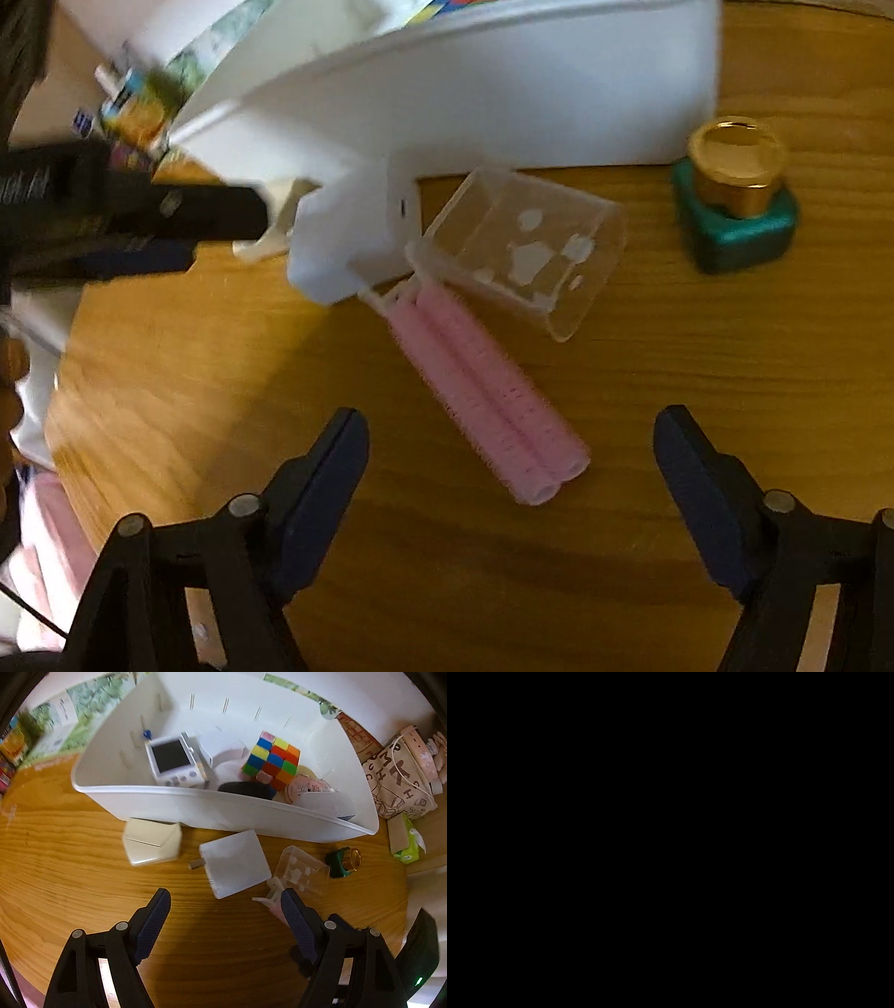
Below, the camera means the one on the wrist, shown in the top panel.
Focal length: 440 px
Prompt: Say the depth of the pink hair roller clip at (488, 389).
[A] 0.26 m
[B] 0.13 m
Response: [B]

Prompt: Quick one: is the pink hair roller clip at (488, 389) under 0.01 m wide?
[A] Yes
[B] No
Response: [B]

